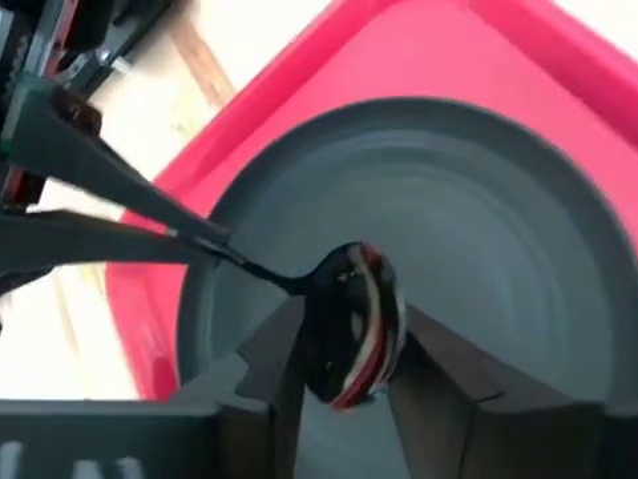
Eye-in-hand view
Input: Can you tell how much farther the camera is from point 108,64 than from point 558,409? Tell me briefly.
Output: by 0.361 m
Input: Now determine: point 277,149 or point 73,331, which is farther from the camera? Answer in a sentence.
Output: The more distant is point 73,331.
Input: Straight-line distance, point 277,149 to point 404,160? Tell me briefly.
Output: Roughly 0.078 m in a straight line.
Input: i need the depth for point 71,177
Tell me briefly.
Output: About 0.131 m from the camera.
